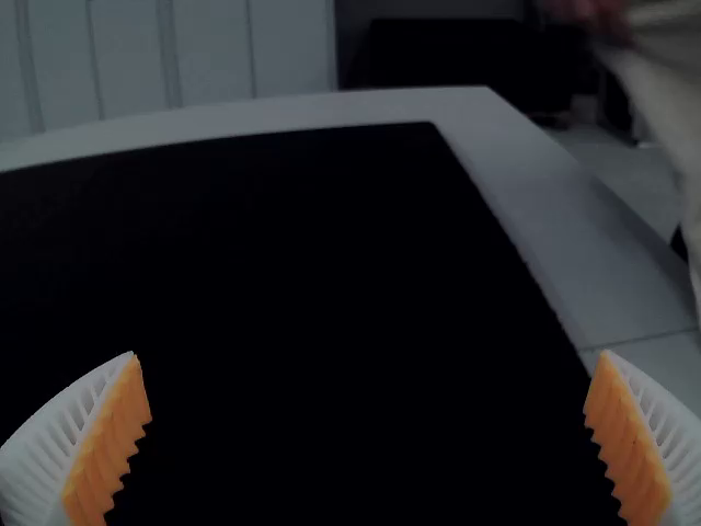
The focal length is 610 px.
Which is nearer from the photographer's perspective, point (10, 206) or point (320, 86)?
point (10, 206)

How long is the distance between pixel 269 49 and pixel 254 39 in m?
0.114

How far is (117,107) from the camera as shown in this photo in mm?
3403

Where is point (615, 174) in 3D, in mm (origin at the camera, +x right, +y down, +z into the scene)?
(1364, -529, 2923)

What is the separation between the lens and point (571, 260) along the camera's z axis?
55.0 centimetres

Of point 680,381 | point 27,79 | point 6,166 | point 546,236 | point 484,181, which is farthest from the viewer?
point 27,79

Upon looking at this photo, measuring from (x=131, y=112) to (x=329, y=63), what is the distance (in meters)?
1.269

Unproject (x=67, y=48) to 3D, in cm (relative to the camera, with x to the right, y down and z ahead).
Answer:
(-183.2, -142.0, 313.1)

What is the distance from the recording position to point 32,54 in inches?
121.73

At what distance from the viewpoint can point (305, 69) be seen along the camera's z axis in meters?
3.430

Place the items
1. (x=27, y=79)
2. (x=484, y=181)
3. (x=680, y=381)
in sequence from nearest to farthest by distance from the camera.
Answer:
(x=680, y=381) < (x=484, y=181) < (x=27, y=79)

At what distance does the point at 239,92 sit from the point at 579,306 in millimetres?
3320

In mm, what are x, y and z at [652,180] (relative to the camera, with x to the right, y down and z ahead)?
(1583, -507, 2873)

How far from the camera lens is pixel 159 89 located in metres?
3.382

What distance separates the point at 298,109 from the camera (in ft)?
3.412

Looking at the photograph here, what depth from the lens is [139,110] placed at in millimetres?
3438

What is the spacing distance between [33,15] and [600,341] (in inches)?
149.11

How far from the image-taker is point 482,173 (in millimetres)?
745

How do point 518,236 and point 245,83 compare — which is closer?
point 518,236

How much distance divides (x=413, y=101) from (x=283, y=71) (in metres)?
2.589

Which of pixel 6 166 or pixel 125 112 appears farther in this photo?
pixel 125 112

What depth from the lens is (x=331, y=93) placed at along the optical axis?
1.125 metres

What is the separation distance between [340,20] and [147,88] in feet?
4.538
